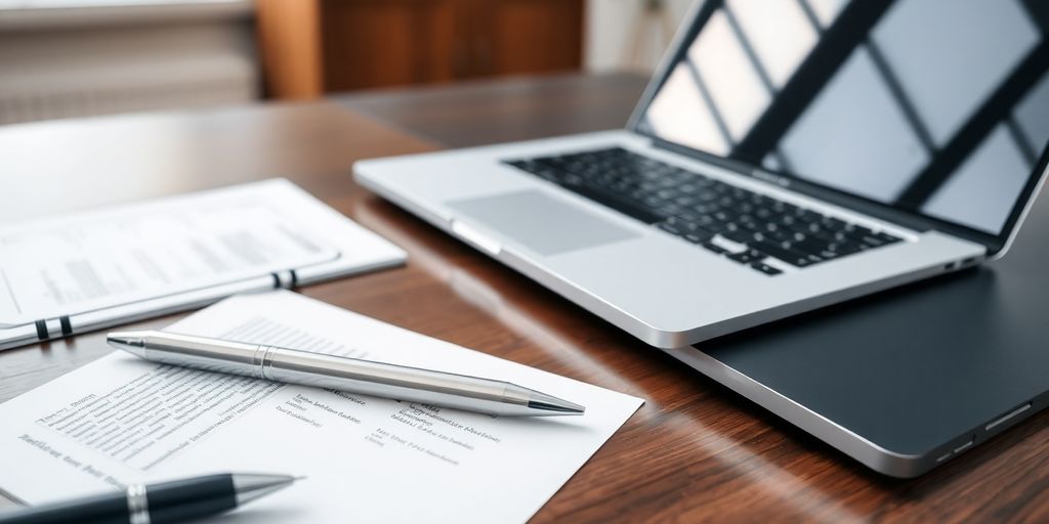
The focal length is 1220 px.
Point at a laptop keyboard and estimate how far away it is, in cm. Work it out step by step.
Pixel: (707, 208)
Edge pixels: (509, 161), (899, 238)
Span in pixels = √((899 − 509)² + (238 − 161)²) = 398 px
Physical span ≈ 23.5 cm
Depth = focal length × physical span / span in pixels = 1220 × 23.5 / 398 = 72.0 cm
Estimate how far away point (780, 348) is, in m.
0.568
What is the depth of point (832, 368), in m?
0.551
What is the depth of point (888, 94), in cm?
73.3
